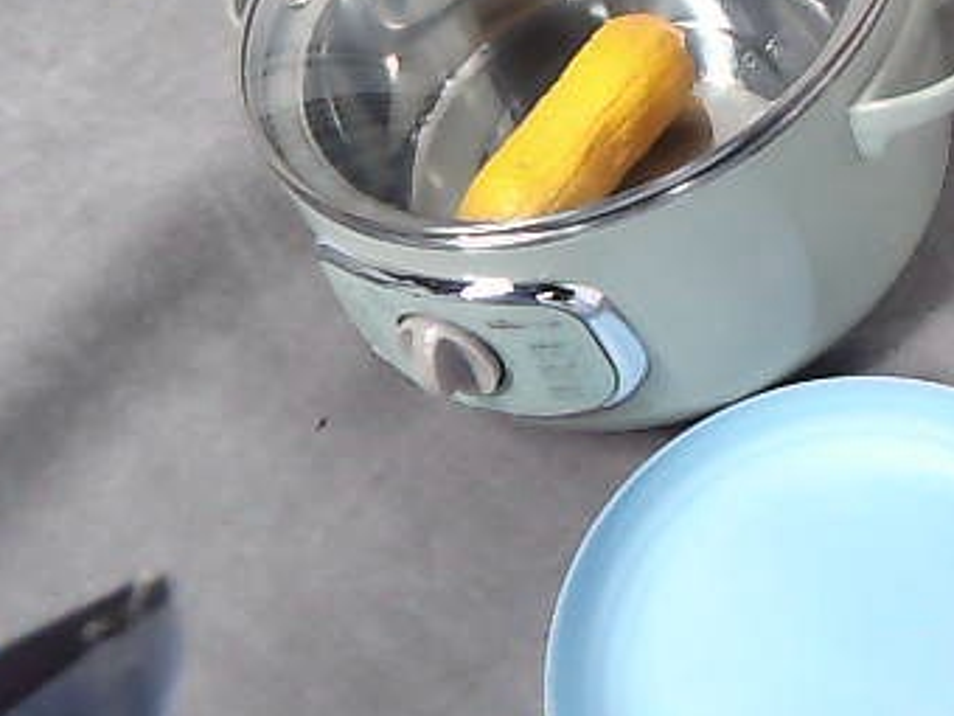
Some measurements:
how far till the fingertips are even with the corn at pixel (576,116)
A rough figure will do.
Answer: 35 cm.
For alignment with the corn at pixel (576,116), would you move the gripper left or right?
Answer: Left.
